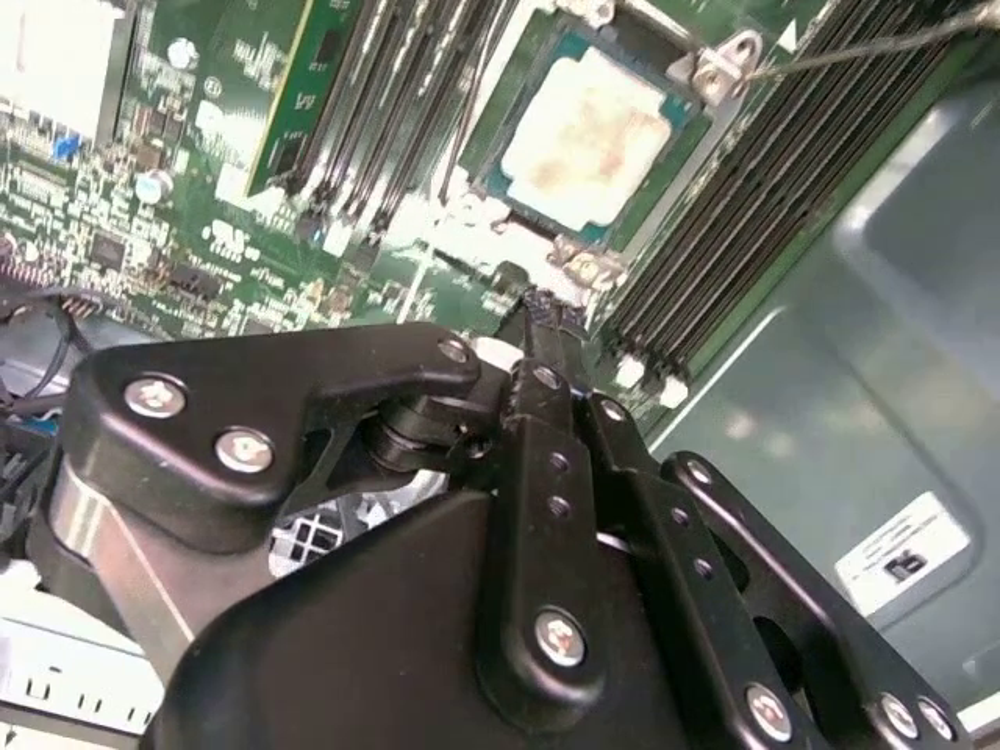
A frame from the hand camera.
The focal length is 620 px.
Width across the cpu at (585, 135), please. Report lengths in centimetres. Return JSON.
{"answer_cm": 4.3}
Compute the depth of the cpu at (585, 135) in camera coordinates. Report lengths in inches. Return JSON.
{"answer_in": 7.5}
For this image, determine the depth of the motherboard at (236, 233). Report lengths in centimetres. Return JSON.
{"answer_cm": 21.8}
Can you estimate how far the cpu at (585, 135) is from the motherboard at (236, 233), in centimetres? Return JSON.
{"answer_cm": 12.5}
